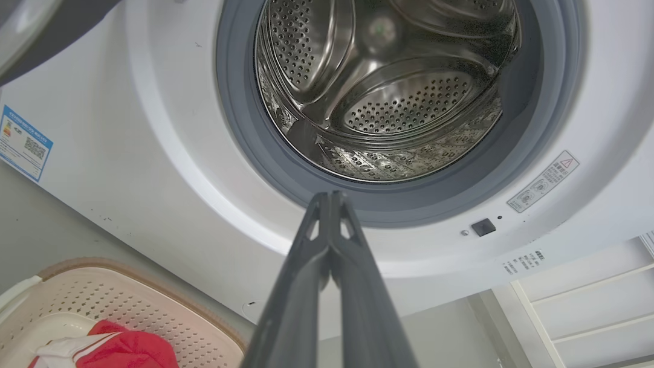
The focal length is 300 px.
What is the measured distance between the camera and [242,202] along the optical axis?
40.8 centimetres

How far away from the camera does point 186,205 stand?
1.320 feet

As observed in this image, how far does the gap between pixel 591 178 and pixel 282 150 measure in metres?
0.356

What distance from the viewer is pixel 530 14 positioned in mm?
233

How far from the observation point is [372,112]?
0.704 meters

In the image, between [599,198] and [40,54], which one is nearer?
[40,54]

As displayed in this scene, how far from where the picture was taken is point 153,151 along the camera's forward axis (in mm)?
356

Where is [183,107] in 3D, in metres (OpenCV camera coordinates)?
(-0.161, -0.086, 0.337)

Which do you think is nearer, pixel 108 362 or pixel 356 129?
pixel 108 362

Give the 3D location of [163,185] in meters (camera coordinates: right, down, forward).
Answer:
(-0.211, 0.002, 0.388)

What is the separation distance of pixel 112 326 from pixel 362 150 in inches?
22.43

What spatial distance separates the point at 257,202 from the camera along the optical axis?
1.327ft

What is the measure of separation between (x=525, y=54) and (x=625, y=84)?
3.40 inches

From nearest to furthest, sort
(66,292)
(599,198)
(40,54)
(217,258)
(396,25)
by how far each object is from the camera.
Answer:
(40,54) < (599,198) < (66,292) < (217,258) < (396,25)

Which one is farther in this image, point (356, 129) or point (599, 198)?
point (356, 129)

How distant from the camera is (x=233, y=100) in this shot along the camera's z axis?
1.060 feet

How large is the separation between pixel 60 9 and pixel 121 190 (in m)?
0.265

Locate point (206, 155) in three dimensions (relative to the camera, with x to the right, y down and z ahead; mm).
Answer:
(-149, -35, 372)

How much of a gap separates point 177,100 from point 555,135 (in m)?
0.398

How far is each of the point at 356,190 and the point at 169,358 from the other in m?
0.341

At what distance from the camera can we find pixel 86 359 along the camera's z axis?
0.335 metres

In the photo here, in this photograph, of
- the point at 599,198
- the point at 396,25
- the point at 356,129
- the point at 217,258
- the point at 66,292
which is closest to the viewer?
the point at 599,198

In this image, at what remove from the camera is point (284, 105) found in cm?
71.1
